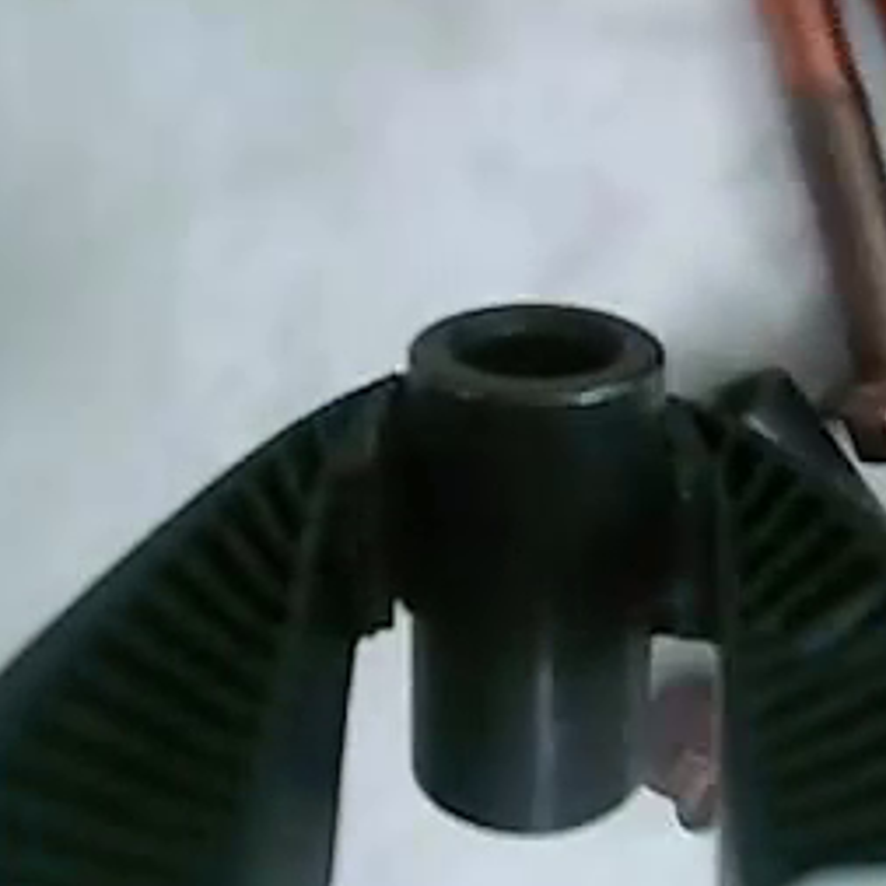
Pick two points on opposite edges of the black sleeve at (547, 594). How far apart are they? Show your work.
True size ≈ 4.2 cm
Opposite edges: (538, 304), (556, 833)
Size in the image = √((556 - 538)² + (833 - 304)²) = 529 px
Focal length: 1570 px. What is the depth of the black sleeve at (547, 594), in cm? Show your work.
Depth = focal length × true size / size in the image = 1570 × 4.2 / 529 = 12.5 cm
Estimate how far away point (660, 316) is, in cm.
19.5
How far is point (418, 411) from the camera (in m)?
0.117
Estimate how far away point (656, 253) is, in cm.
19.5
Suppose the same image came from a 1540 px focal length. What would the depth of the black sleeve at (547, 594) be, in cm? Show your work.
Depth = focal length × true size / size in the image = 1540 × 4.2 / 529 = 12.2 cm
